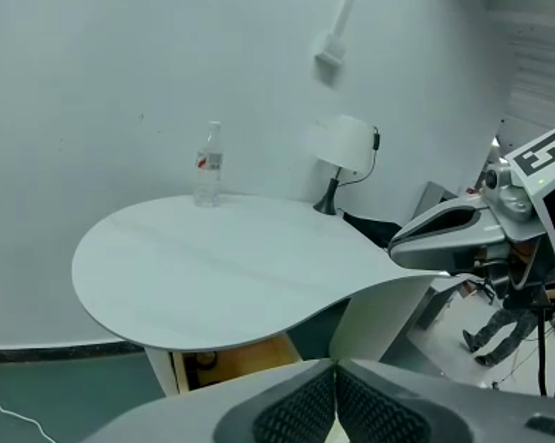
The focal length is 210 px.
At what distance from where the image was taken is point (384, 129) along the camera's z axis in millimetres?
905

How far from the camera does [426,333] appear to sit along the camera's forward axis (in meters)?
1.53

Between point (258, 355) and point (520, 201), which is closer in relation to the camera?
point (520, 201)

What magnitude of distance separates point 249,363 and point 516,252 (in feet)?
1.72

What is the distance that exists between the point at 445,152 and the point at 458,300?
229.9cm

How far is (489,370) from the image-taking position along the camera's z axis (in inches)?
42.48

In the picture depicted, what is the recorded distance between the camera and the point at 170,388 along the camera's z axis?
0.47 metres

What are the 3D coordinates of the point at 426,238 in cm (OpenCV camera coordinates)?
(12.6, 1.1, 15.3)

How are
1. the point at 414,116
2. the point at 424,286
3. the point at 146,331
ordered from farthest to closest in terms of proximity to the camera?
the point at 414,116 → the point at 424,286 → the point at 146,331

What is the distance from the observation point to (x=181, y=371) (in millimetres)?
310

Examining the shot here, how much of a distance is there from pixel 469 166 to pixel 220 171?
1.88m

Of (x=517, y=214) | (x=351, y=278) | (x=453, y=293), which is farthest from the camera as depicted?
(x=453, y=293)

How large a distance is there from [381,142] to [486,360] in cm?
226.6

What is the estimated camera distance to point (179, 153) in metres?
0.68

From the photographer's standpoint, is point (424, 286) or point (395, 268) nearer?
point (395, 268)

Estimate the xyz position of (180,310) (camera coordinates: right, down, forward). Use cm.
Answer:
(-13.8, 11.7, 27.9)

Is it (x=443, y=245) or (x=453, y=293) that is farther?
(x=453, y=293)

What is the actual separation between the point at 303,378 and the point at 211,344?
203 millimetres

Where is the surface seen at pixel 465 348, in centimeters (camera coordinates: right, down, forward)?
(180.8, 123.5, 134.1)

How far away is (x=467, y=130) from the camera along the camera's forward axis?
3.718 ft

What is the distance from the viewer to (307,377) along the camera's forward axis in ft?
0.26

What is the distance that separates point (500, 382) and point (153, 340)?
8.624 ft

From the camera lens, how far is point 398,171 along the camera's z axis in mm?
1051
